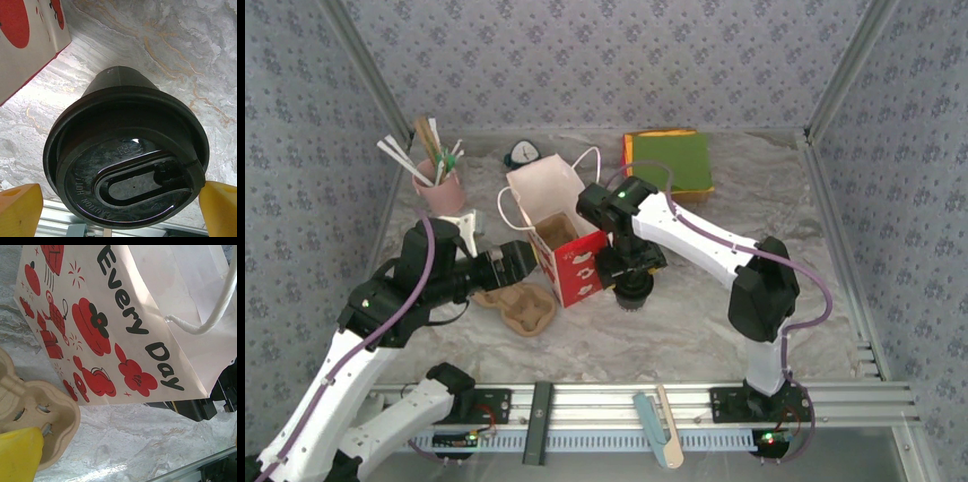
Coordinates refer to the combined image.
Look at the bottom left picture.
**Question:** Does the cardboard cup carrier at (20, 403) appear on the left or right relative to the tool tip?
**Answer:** Left!

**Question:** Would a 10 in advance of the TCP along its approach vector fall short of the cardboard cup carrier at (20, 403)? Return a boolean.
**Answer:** false

